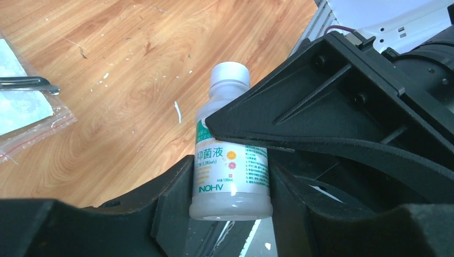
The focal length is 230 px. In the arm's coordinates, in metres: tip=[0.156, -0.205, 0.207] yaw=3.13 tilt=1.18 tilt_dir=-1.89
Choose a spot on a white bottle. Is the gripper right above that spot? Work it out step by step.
White bottle: pixel (231, 186)
Going straight down, the gripper lands at: (230, 159)
Offset right in the picture ~ -0.021 m
Offset up in the picture ~ -0.015 m
Picture right, in the arm's axes = (cos(yaw), sin(yaw)) = (cos(3.13), sin(3.13)) = (-1.000, 0.012)
Picture up, in the arm's axes = (-sin(yaw), cos(yaw)) = (-0.012, -1.000)
Move = offset right * picture right + offset up * picture up = -0.021 * (-1.000, 0.012) + (-0.015) * (-0.012, -1.000) = (0.021, 0.015) m
Target = tip + move = (0.156, -0.205) + (0.021, 0.015) = (0.177, -0.190) m
Distance to move = sqrt(0.021**2 + 0.015**2) = 0.026 m
Lined up (within 0.02 m)? 0.026 >= 0.02, so no
